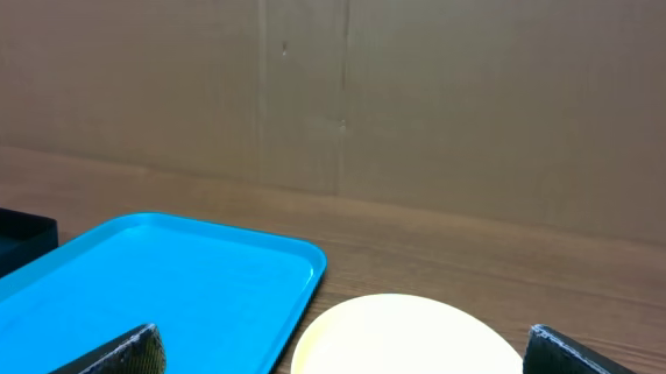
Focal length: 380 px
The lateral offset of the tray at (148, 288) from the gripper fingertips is 20.5 cm left.
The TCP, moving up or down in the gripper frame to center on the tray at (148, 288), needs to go 17.1 cm down.
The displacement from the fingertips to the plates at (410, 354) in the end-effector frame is 5.8 cm right, 18.4 cm down and 17.4 cm forward.
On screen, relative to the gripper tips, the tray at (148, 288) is higher.
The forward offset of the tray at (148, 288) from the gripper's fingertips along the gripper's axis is 24.9 cm.
